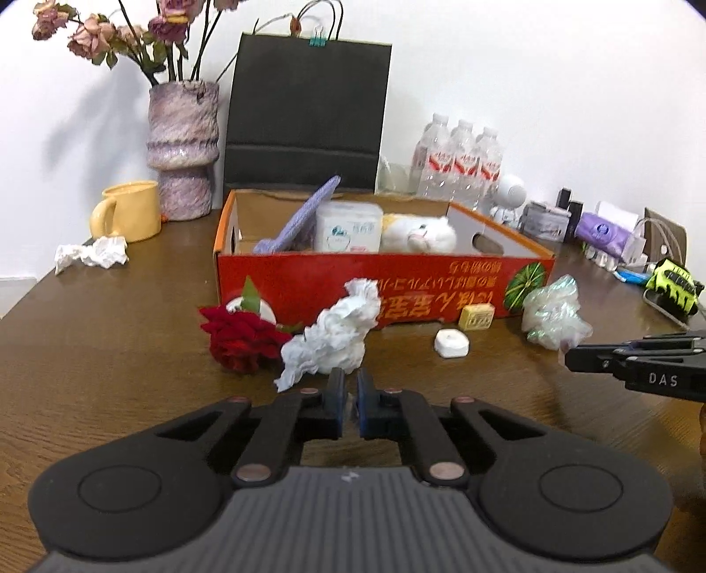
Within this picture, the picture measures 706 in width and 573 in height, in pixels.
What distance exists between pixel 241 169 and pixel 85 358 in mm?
389

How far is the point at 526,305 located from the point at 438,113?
514 millimetres

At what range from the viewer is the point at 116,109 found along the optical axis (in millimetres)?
463

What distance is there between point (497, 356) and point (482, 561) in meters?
0.251

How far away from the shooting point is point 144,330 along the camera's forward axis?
0.238 metres

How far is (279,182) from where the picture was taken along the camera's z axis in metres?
0.512

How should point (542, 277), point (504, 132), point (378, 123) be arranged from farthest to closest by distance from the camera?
point (504, 132) > point (378, 123) > point (542, 277)

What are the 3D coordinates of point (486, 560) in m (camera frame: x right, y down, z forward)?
(0.020, 0.040, 0.034)

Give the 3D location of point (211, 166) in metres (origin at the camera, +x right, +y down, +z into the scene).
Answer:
(-0.266, -0.246, 0.555)

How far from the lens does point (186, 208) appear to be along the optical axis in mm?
500

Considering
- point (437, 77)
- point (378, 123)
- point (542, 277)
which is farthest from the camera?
point (437, 77)

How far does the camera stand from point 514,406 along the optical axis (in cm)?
20.8

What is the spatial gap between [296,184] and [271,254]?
0.340 m

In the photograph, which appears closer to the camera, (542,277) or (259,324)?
(259,324)

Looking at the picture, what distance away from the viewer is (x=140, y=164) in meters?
0.530

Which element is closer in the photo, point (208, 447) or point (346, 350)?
point (208, 447)

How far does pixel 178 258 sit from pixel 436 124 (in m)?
0.541

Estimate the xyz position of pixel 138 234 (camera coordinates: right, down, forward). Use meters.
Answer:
(-0.312, -0.089, 0.406)

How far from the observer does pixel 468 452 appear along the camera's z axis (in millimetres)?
74

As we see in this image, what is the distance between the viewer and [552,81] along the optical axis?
0.587m

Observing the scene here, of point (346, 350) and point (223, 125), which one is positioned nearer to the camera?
point (346, 350)

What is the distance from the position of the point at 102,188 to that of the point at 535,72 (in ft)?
3.391

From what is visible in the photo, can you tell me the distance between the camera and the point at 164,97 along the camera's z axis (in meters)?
0.389
